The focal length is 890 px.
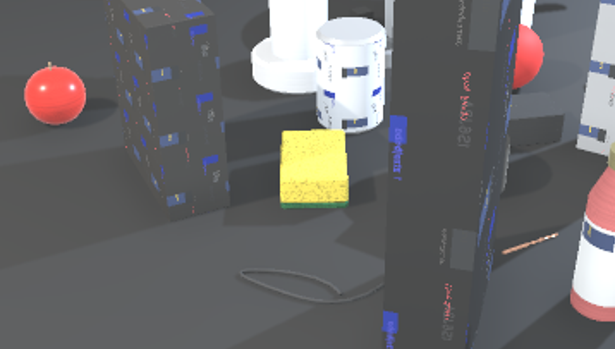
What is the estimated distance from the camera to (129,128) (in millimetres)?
917

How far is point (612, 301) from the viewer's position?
70.6cm

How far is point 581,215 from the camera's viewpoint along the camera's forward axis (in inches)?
33.25

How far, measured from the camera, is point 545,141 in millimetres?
960

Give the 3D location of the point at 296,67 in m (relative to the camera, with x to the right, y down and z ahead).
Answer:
(-0.015, -0.126, 1.060)

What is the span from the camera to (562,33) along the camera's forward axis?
1212 mm

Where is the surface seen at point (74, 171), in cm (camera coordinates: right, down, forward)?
(-25.0, -0.4, 93.4)

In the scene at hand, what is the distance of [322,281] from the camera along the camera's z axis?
29.99 inches

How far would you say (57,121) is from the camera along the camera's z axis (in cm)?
100.5

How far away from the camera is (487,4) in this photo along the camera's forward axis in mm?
469

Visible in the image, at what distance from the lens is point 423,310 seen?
0.584 meters
